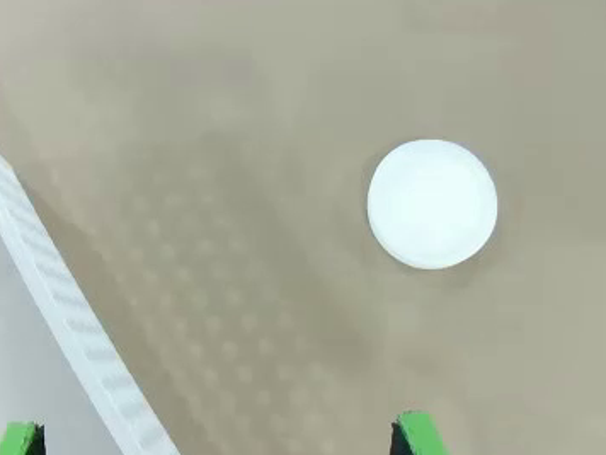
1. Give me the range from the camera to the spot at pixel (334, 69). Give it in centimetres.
27.1 cm
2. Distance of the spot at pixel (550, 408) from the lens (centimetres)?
24.7 cm
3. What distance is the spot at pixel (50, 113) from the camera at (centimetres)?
26.3 cm
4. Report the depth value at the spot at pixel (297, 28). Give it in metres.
0.274 m
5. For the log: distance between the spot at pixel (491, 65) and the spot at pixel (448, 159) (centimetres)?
5.7 cm
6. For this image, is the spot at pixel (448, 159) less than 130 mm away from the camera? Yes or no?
no
